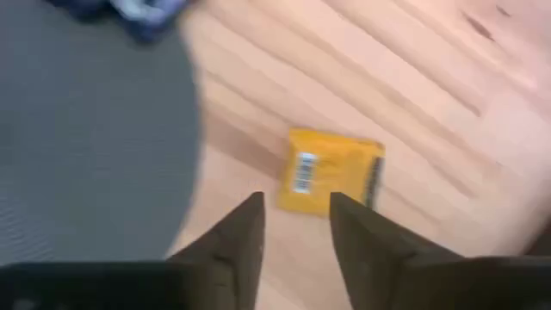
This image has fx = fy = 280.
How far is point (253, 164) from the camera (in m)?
0.220
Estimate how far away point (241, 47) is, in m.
0.214
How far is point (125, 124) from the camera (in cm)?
21.8
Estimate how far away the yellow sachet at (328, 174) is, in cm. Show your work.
True span ≈ 7.2 cm
Endpoints: (285, 167), (377, 183)
Apparent span = √((377 - 285)² + (183 - 167)²) = 93 px
Distance = focal length · true span / apparent span = 280 · 7.2 / 93 = 21.7 cm
